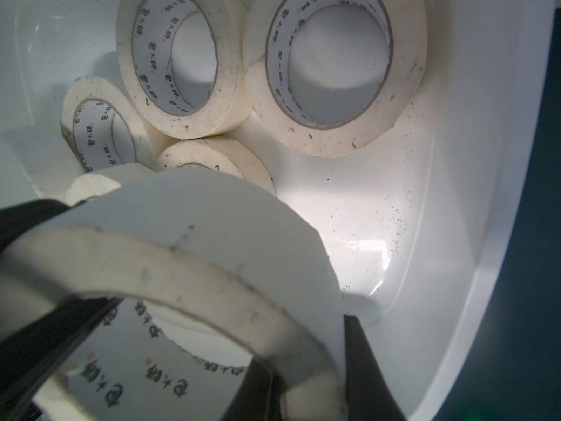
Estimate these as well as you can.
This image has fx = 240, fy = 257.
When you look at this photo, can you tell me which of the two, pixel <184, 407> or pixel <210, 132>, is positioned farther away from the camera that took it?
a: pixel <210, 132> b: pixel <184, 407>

a

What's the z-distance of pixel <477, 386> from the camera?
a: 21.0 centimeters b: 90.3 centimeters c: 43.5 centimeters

a

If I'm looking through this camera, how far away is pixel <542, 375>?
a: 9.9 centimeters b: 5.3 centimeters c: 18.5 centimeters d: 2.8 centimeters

c

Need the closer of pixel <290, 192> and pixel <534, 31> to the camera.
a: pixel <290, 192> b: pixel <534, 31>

b

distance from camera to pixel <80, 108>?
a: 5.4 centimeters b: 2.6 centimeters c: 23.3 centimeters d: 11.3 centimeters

c

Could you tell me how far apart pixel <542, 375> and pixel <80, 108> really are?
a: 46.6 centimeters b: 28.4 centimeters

a

